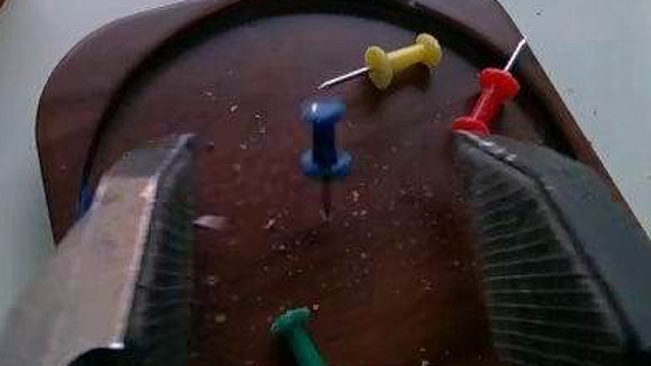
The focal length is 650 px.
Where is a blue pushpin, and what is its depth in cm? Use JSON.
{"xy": [327, 164], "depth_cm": 11.9}
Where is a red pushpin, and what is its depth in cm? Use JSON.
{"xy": [499, 85], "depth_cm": 12.3}
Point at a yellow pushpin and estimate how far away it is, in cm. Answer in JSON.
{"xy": [381, 63], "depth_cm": 12.5}
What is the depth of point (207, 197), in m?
0.117
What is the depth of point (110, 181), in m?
0.083
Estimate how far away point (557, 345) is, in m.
0.070
